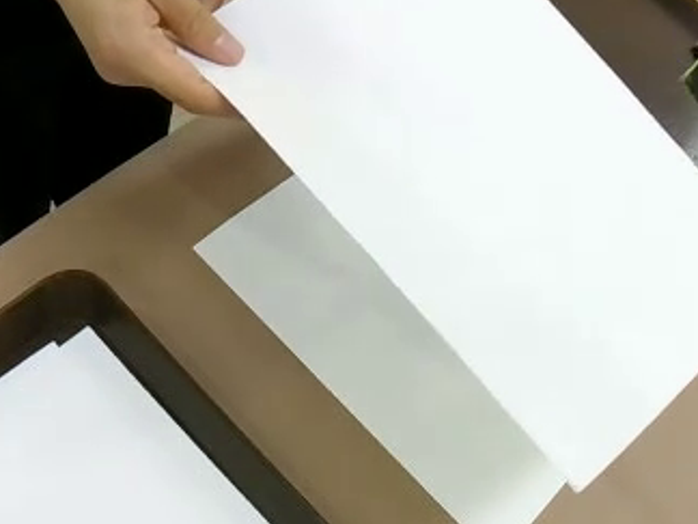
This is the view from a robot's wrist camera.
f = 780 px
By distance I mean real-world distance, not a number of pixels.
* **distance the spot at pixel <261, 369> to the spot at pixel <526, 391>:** 20 cm
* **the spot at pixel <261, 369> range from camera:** 50 cm
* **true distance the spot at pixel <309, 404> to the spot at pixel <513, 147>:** 21 cm
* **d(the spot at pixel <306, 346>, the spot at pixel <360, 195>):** 17 cm
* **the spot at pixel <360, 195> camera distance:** 37 cm
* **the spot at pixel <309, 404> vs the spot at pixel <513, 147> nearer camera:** The spot at pixel <513, 147>
